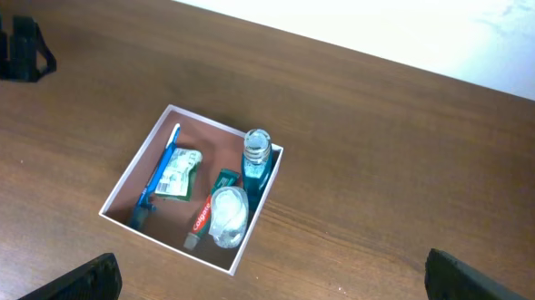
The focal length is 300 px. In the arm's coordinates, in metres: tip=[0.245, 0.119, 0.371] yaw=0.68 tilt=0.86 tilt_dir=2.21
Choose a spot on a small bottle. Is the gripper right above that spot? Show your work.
Small bottle: at (257, 157)
Spot straight below the gripper: (250, 290)
Error right in the image ≈ 0.005 m
Error up in the image ≈ 0.146 m
Image right, in the arm's axes = (cos(yaw), sin(yaw)) = (cos(0.68), sin(0.68)) = (0.778, 0.629)
Image up, in the arm's axes = (-sin(yaw), cos(yaw)) = (-0.629, 0.778)
Move = error right · image right + error up · image up = 0.005 · (0.778, 0.629) + 0.146 · (-0.629, 0.778) = (-0.088, 0.117) m
New position = tip + move = (0.245, 0.119) + (-0.088, 0.117) = (0.157, 0.236) m
Distance to move = √((-0.088)² + 0.117²) = 0.146 m
Lined up (within 0.02 m)? 0.146 ≥ 0.02, so no
